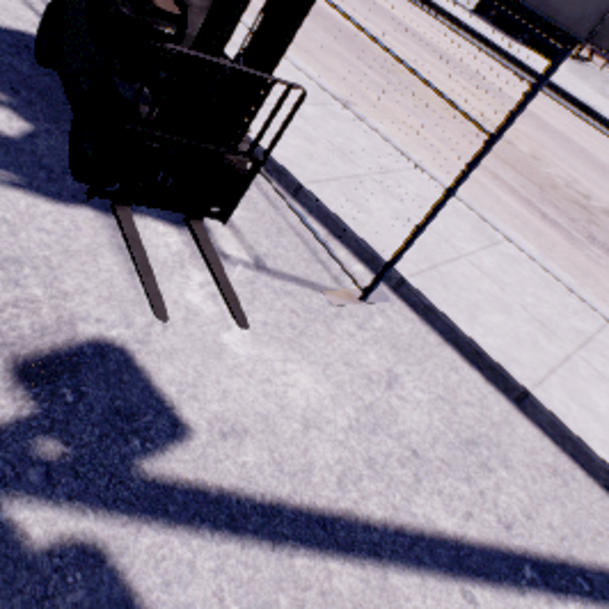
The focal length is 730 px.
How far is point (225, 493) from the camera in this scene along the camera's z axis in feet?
12.5

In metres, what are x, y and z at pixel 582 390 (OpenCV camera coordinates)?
(2.16, 0.66, 6.68)

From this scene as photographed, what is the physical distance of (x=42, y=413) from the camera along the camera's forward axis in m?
3.47

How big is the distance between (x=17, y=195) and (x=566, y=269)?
7148 millimetres

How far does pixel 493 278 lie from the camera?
7494 mm

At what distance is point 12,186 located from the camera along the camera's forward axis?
15.1 feet

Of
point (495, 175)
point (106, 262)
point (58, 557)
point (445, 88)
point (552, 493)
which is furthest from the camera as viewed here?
point (445, 88)

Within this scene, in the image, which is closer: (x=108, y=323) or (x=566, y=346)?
(x=108, y=323)

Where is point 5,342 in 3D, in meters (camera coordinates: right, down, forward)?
(-1.57, 0.20, 3.64)

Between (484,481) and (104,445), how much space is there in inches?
105

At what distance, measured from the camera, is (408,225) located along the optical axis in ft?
24.2

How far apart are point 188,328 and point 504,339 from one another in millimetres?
3072

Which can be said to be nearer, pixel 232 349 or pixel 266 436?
pixel 266 436

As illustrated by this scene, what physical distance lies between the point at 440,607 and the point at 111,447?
74.5 inches

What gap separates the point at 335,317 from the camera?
5671 millimetres

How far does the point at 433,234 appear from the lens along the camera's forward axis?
753 cm

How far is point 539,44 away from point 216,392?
21.3 m

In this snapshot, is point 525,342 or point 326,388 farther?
point 525,342

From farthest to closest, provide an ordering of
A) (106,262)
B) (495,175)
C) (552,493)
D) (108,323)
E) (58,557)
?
(495,175)
(552,493)
(106,262)
(108,323)
(58,557)

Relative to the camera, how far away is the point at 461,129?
1232cm

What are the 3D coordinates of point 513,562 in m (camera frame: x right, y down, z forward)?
(1.14, 1.46, 4.76)

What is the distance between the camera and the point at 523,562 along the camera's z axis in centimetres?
481

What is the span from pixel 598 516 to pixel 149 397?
3.36 m
